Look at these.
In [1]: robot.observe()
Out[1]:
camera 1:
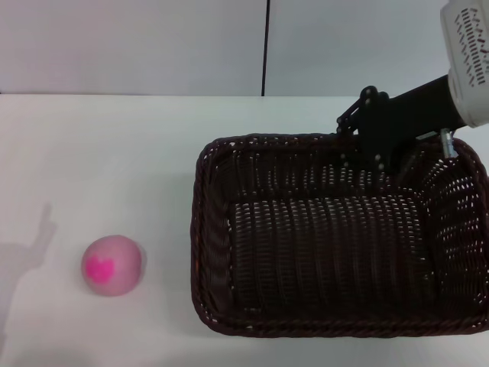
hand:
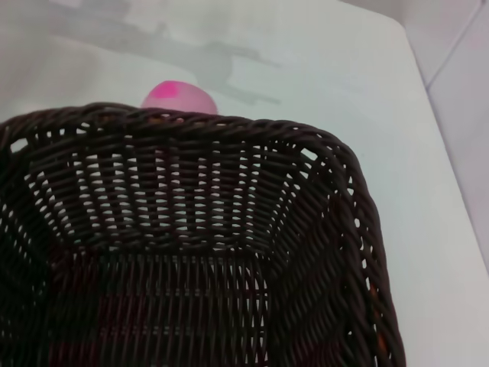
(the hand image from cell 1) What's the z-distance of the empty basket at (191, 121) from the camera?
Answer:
about 0.282 m
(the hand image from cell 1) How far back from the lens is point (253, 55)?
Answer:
about 0.599 m
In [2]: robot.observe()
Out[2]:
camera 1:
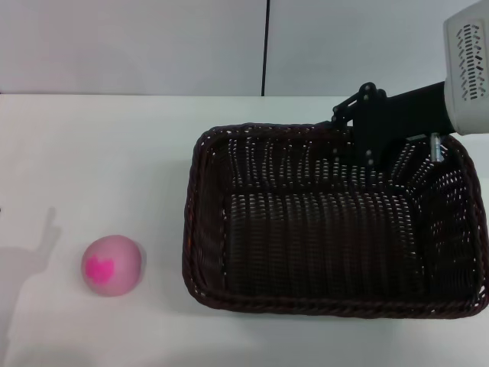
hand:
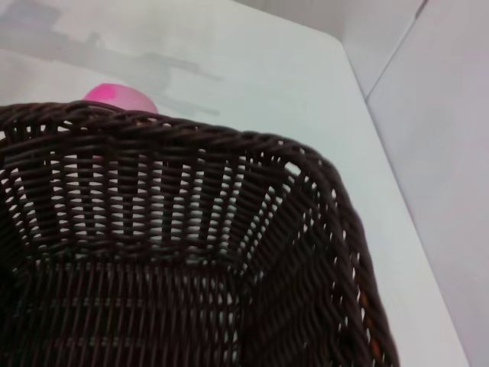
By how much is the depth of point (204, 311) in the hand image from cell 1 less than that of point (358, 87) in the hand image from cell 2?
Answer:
0.357 m
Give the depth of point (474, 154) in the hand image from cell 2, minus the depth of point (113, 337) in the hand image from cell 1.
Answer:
0.110 m
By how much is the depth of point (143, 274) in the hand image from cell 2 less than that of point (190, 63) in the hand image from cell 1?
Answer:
0.217 m
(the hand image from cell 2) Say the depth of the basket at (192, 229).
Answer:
about 0.334 m
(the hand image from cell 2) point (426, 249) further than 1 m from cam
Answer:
no
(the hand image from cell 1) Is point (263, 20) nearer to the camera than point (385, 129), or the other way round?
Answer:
point (385, 129)
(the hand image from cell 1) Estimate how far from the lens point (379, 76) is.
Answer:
about 0.644 m
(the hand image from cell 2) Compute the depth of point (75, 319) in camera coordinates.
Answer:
about 0.296 m
